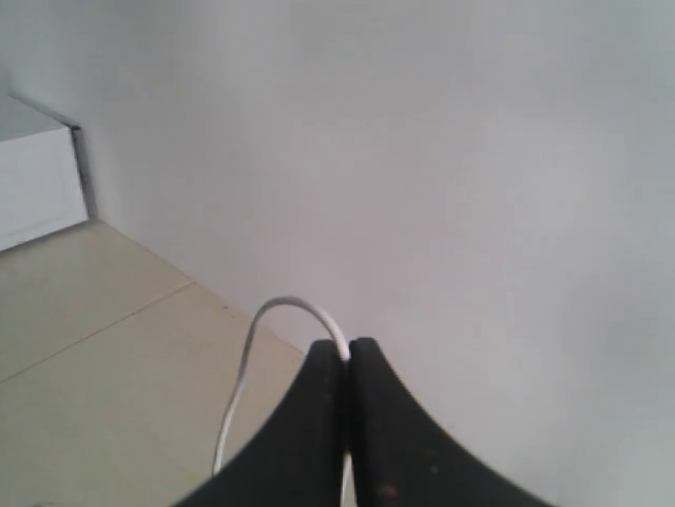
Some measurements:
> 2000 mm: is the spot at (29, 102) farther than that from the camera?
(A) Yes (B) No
B
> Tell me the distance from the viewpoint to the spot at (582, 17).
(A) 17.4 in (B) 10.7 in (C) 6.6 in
A
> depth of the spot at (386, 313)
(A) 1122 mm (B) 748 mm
B
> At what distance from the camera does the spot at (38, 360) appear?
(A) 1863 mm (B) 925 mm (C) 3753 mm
B
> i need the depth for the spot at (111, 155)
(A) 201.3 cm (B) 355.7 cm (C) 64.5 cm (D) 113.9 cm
D
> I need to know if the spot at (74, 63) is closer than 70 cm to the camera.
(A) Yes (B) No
B
